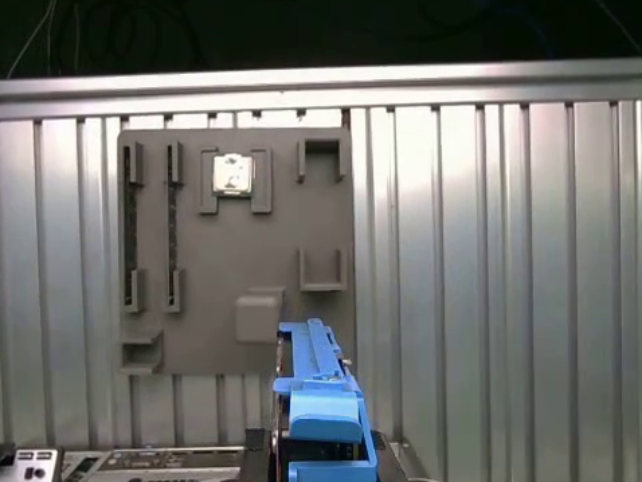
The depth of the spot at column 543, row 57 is 135.2 cm.
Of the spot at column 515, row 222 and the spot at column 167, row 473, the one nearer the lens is the spot at column 167, row 473.
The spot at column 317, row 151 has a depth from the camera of 46.7 cm.
